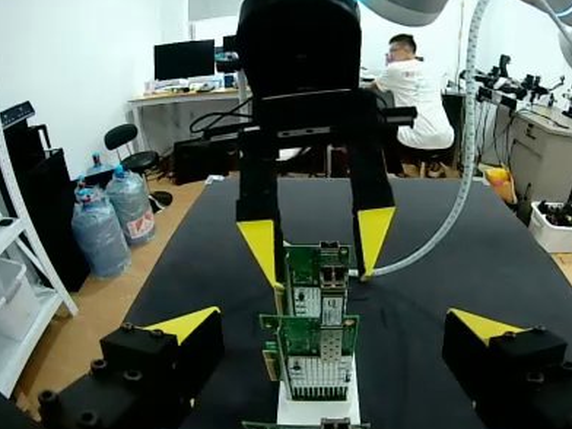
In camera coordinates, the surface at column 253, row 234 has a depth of 0.6 feet.
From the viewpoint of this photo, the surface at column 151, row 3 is 7.6 feet away.
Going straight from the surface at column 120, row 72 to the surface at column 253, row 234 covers 9.0 feet.
